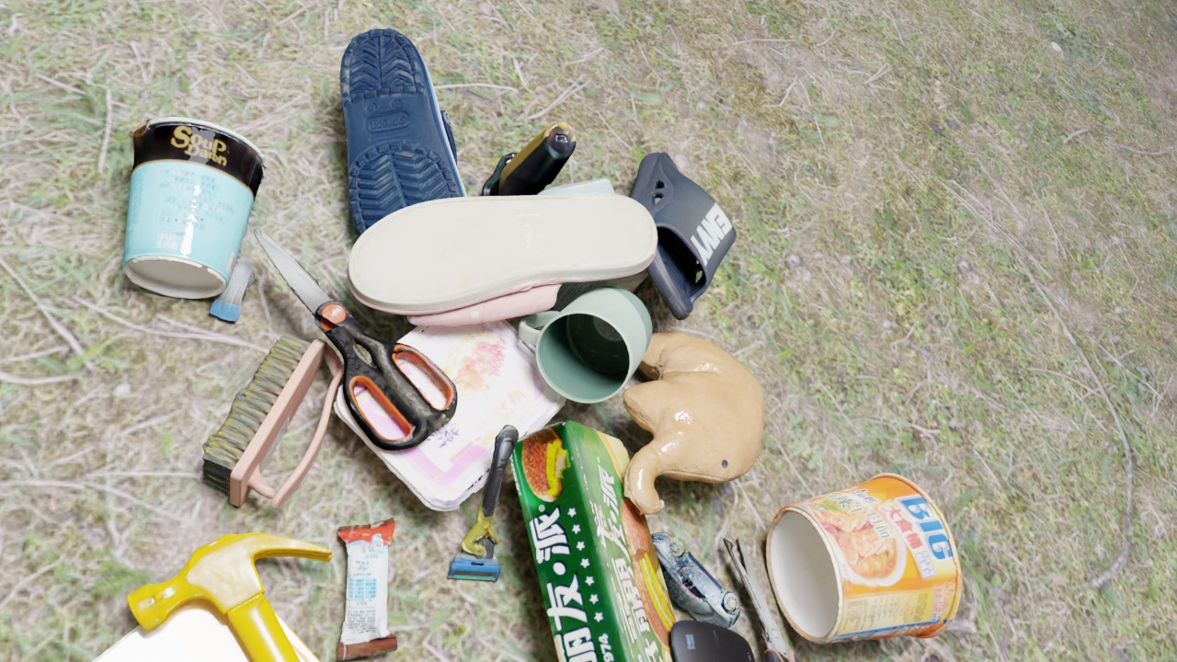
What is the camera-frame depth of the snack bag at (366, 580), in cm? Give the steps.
Opposite edges: (364, 524), (367, 658)
Physical size parallel to the image plane: about 10.2 cm
Size in pixels = sqrt((367 - 364)^2 + (658 - 524)^2) = 134 px
Focal length: about 840 px
Depth = focal length * physical size / size in pixels = 840 * 10.2 / 134 = 63.9 cm
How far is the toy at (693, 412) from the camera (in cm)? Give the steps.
Opposite edges: (654, 333), (654, 513)
Physical size parallel to the image plane: about 16.6 cm
Size in pixels = 513 - 333 = 180 px
Depth = focal length * physical size / size in pixels = 840 * 16.6 / 180 = 77.5 cm
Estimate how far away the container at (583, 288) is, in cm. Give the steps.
Opposite edges: (570, 183), (598, 288)
Physical size parallel to the image plane: about 10.9 cm
Size in pixels = sqrt((598 - 570)^2 + (288 - 183)^2) = 109 px
Depth = focal length * physical size / size in pixels = 840 * 10.9 / 109 = 84.0 cm
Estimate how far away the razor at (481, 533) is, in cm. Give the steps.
Opposite edges: (516, 427), (465, 579)
Physical size parallel to the image plane: about 12.8 cm
Size in pixels = sqrt((516 - 465)^2 + (579 - 427)^2) = 160 px
Depth = focal length * physical size / size in pixels = 840 * 12.8 / 160 = 67.2 cm
